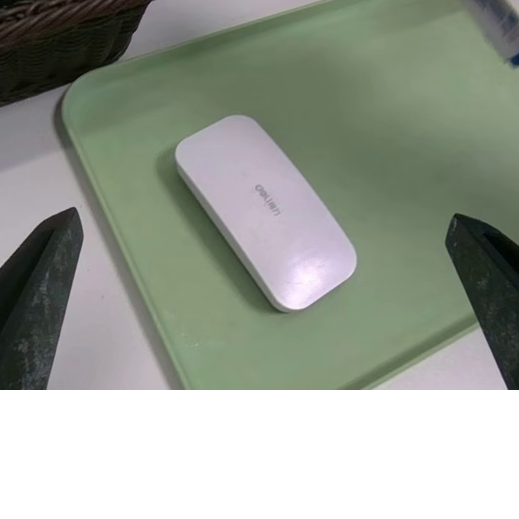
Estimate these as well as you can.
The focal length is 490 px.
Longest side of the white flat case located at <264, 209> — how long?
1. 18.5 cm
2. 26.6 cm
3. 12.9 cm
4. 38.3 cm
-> 3
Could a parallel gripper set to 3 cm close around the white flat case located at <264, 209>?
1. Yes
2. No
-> 2
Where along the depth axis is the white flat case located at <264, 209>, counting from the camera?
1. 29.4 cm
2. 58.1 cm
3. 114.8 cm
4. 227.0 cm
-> 1
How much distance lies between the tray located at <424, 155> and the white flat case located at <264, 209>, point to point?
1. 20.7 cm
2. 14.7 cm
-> 2
